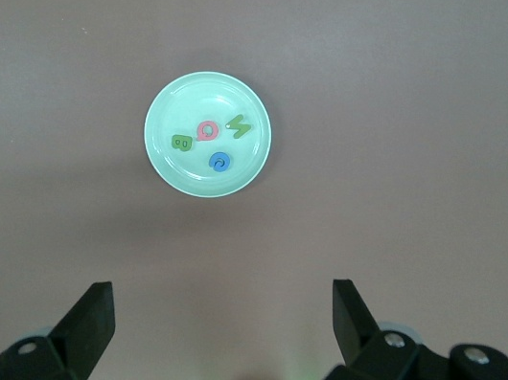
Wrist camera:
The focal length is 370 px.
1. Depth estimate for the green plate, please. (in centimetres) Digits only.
59.9
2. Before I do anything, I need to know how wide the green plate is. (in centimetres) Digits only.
19.8
